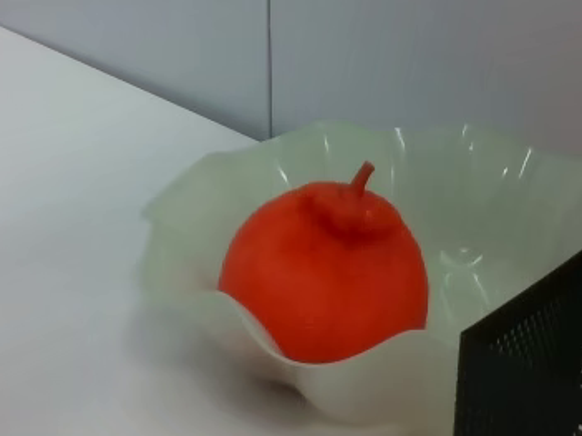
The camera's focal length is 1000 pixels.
Query: Depth estimate for point column 282, row 164, please. [inches] Just the number.
Result: 19.1
Query: What's the depth to point column 229, row 85, in inches? Just the number.
Result: 26.4
Query: Tell me how far into the scene point column 141, row 184 sits, measured from the camera. [inches] Just the number.
Result: 22.9
Query: Distance, point column 229, row 85 to point column 9, row 113, in inches? Just the number.
Result: 6.1
Query: Distance of point column 60, row 403 from camera < 37 inches? Reply YES or NO.
Result: YES
Query: Quick check: how far is point column 141, row 184 from point column 60, row 403, in inches? Just the number.
Result: 8.2
Query: Point column 450, row 72 vs point column 9, row 113: is the first one nearer the camera? Reply YES or NO.
Result: YES
Query: Say the depth of point column 494, row 57. [inches] Just the number.
Result: 19.7
